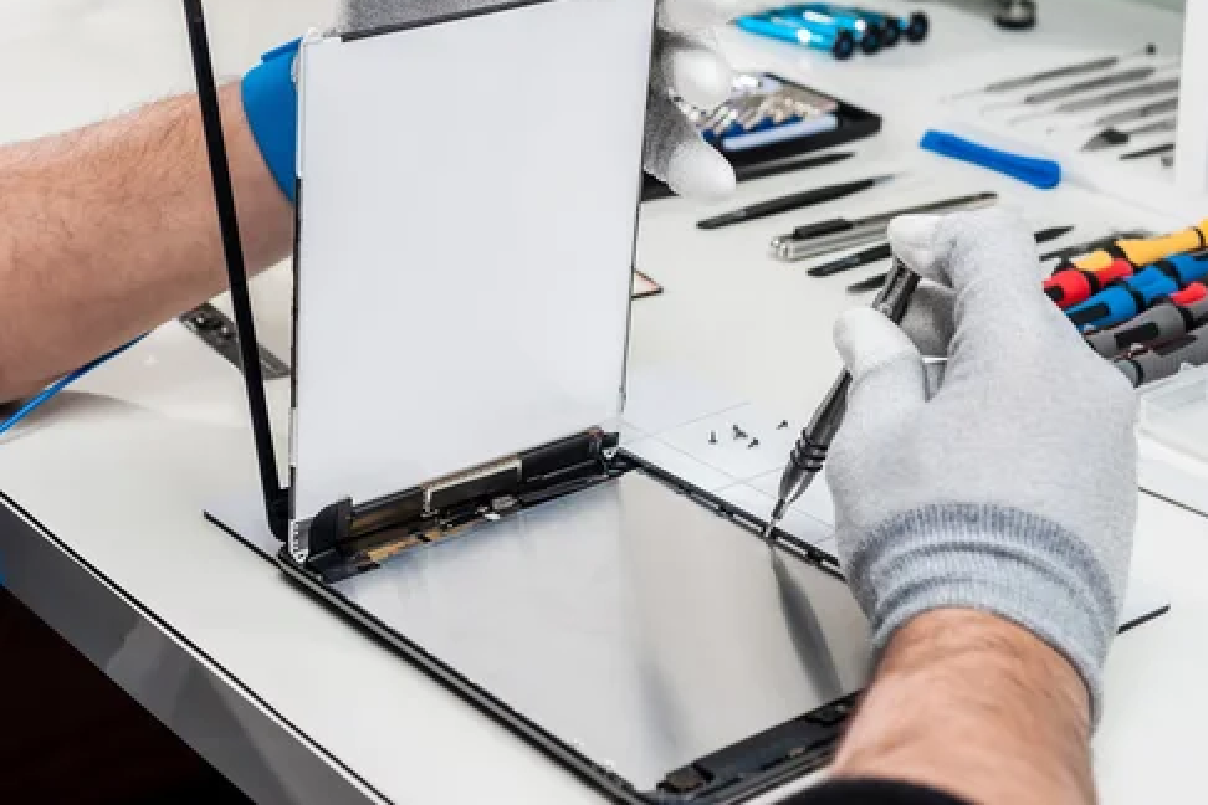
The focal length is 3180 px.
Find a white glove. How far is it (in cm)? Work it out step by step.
Pixel: (985, 448)
Opposite edges: (935, 219), (1094, 716)
Apparent span = sqrt((1094 - 935)^2 + (716 - 219)^2) = 522 px
Real span ≈ 18.2 cm
Depth = focal length * real span / apparent span = 3180 * 18.2 / 522 = 110.9 cm
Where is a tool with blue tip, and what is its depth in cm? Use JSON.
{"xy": [1169, 279], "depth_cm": 144.9}
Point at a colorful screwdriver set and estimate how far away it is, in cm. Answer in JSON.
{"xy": [1194, 296], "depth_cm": 143.0}
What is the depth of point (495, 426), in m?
1.245
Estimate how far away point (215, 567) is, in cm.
122.0
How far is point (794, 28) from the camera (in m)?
1.859
